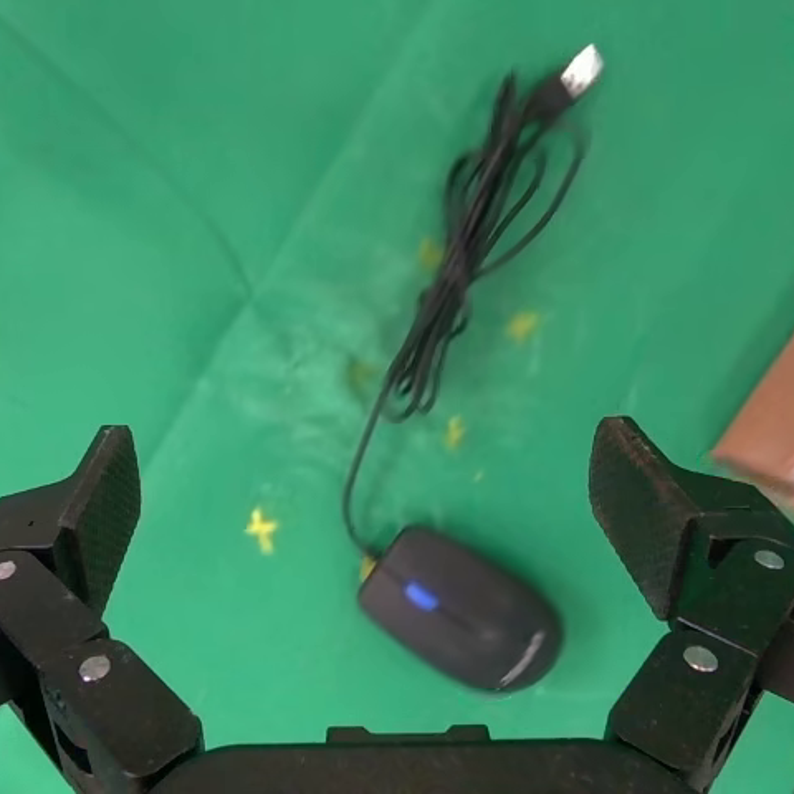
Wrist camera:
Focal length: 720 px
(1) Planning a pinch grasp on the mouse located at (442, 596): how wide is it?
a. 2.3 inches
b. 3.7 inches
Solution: a
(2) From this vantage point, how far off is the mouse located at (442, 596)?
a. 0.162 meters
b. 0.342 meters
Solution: b
